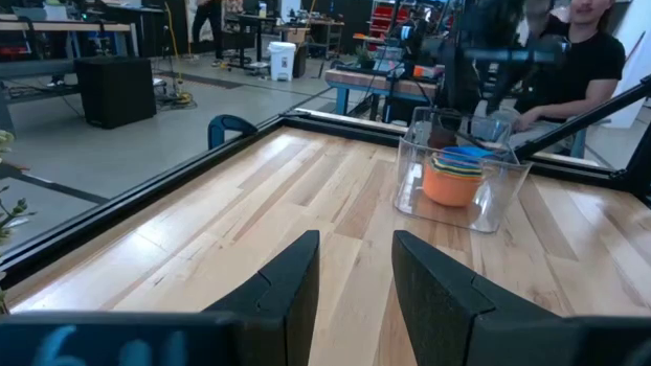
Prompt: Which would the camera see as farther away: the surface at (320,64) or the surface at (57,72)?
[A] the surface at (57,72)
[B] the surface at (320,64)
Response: B

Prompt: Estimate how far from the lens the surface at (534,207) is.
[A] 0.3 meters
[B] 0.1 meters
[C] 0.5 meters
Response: C

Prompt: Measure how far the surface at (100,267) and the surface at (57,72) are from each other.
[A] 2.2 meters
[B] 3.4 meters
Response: B

